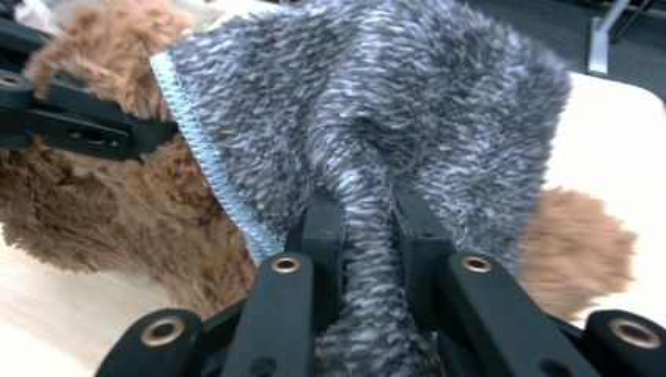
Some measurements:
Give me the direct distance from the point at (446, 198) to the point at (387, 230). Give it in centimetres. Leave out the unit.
2.6
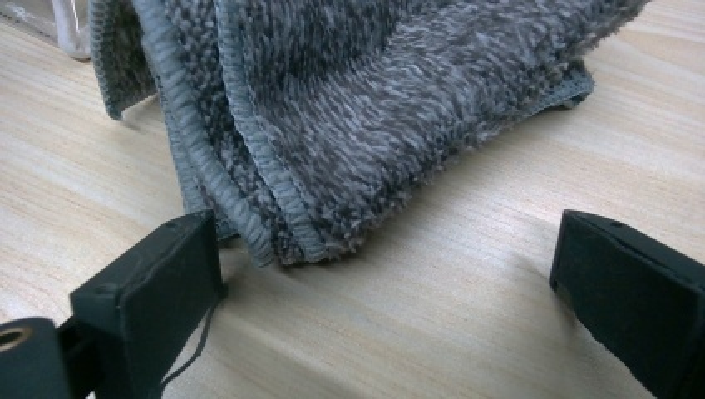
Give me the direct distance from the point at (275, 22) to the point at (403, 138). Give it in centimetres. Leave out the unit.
4.1
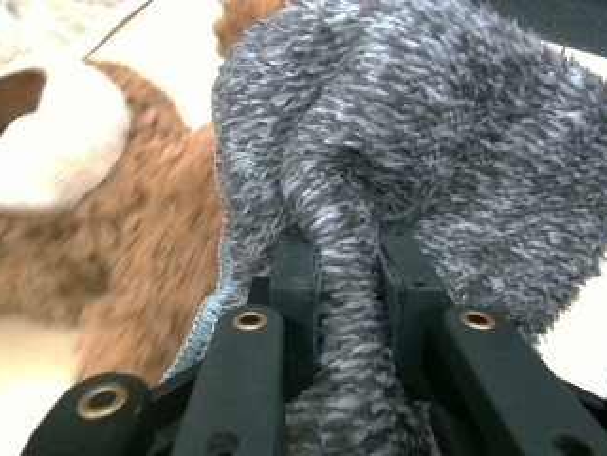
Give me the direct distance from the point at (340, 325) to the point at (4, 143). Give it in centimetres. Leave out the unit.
18.8
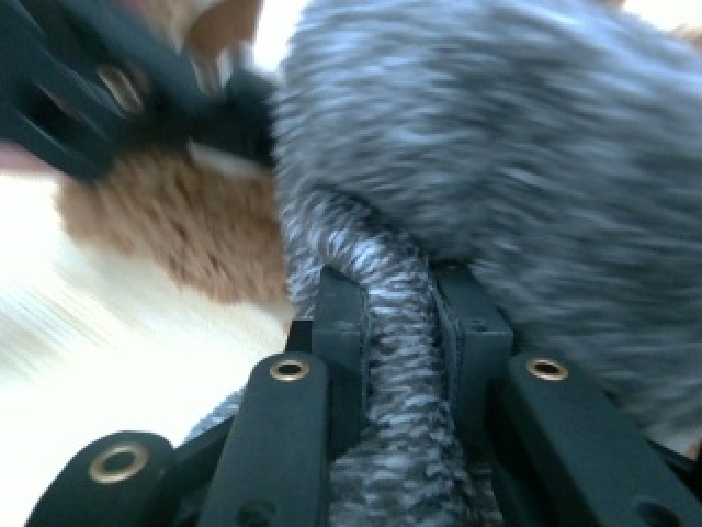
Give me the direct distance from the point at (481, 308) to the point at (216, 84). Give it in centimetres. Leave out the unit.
8.6
